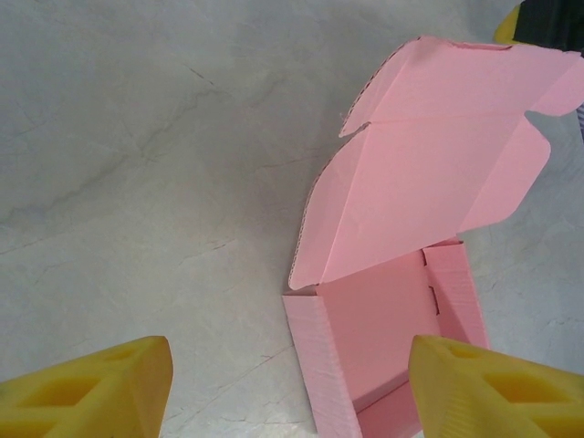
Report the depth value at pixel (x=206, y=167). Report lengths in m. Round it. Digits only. 0.23
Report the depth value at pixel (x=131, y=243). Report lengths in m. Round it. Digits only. 0.20
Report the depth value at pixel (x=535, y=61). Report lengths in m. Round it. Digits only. 0.18
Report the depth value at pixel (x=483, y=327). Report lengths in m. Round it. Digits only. 0.28
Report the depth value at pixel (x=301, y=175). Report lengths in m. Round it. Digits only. 0.27
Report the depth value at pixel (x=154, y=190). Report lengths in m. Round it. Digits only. 0.21
